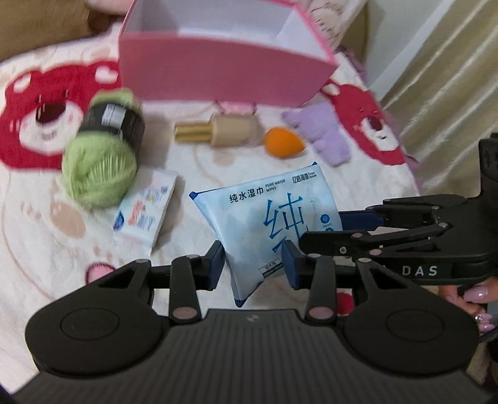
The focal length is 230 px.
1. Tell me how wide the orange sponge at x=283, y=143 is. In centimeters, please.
From the image, the width of the orange sponge at x=283, y=143 is estimated at 5.4 centimeters.
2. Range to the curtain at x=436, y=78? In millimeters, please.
The camera is separated from the curtain at x=436, y=78 by 499 millimeters.
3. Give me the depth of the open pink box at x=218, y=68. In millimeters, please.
The open pink box at x=218, y=68 appears at a camera distance of 251 millimeters.
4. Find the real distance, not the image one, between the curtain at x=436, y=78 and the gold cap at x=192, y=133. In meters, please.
As the crow flies, the curtain at x=436, y=78 to the gold cap at x=192, y=133 is 0.764 meters.
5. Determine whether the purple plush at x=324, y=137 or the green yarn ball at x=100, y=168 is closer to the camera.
Comparing the purple plush at x=324, y=137 and the green yarn ball at x=100, y=168, the smaller distance from the camera belongs to the green yarn ball.
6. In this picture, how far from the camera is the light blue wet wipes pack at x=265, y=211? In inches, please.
Relative to the camera, the light blue wet wipes pack at x=265, y=211 sits at a depth of 6.3 inches.
